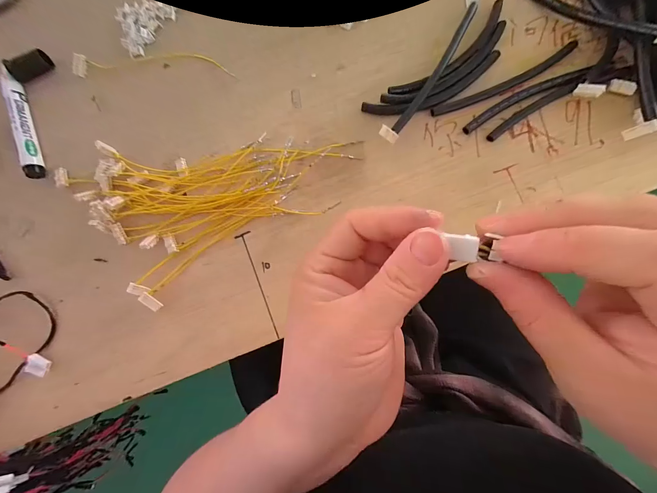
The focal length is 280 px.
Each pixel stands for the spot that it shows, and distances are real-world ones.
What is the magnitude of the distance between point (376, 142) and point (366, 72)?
0.232ft

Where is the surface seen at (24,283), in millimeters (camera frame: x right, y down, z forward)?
(-317, 38, 293)

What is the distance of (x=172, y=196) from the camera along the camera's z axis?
0.876ft

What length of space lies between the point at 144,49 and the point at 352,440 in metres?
0.38

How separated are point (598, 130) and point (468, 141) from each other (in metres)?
0.11

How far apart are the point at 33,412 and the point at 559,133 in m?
0.55

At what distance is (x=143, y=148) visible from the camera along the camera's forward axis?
27.7 cm

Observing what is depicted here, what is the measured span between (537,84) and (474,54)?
0.204 ft

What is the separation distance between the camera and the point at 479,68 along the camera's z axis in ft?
0.85

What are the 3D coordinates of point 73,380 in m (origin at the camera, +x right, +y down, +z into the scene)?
(-0.240, 0.126, 0.266)

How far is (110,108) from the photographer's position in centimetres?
28.1

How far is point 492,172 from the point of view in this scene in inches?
10.00

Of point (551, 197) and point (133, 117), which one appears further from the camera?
point (133, 117)

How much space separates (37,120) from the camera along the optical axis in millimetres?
290

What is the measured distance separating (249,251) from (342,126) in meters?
0.15

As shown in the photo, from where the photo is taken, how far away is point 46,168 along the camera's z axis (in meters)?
0.28

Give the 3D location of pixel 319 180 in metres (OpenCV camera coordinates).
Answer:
(-0.009, -0.062, 0.266)

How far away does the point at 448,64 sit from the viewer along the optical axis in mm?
253

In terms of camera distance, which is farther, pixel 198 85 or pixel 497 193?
pixel 198 85

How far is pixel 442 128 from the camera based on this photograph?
0.857 ft
